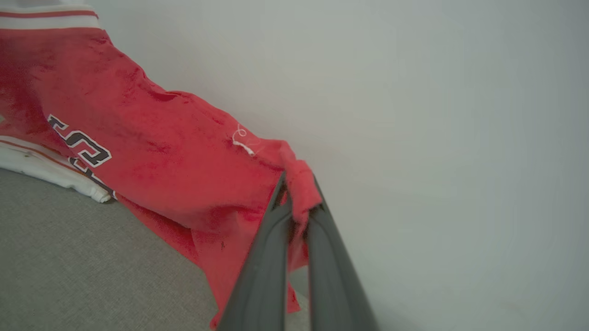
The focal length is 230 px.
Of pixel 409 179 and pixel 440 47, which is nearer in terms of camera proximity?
pixel 440 47

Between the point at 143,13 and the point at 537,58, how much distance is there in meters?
0.436

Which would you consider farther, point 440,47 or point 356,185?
point 356,185

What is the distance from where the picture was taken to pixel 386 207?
0.282 metres

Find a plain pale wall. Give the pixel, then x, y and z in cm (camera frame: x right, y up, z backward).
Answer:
(437,114), at (13.9, 4.5, -21.5)

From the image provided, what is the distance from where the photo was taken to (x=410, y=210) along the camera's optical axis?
272mm

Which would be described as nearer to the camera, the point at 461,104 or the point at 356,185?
the point at 461,104

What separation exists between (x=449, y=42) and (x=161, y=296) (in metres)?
0.340

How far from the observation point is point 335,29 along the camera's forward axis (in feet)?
0.712

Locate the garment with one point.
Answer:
(175,151)

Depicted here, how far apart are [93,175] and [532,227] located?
1.573 ft

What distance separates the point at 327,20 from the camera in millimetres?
216

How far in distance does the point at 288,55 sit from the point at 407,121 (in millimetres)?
144

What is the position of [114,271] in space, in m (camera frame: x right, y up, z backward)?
(-0.164, -0.101, -0.200)

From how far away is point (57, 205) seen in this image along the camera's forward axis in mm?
220

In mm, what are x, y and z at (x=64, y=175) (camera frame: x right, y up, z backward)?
(-255, -16, -242)

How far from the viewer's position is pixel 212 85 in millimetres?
305

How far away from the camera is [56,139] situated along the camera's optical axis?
246 millimetres

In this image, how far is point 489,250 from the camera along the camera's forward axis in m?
0.255
